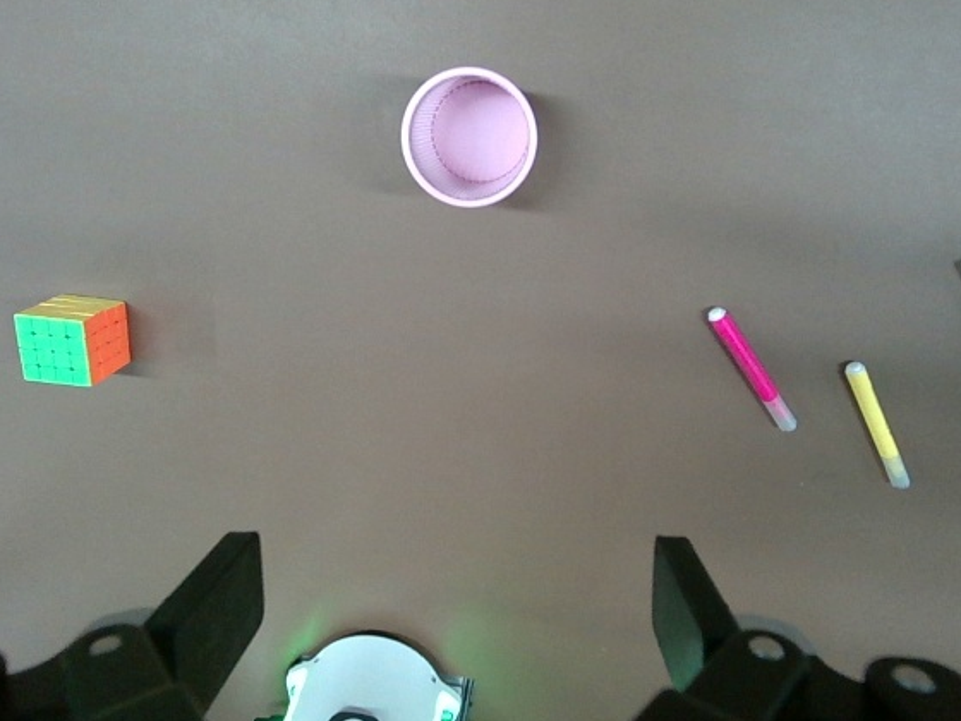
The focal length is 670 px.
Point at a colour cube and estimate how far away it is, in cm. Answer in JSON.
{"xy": [72, 335], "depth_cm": 54.6}
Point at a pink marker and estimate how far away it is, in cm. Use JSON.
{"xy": [721, 321], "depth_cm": 55.7}
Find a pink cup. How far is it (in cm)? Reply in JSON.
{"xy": [469, 121], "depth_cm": 52.4}
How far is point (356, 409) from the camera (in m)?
0.615
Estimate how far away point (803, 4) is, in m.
0.488
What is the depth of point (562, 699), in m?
0.709
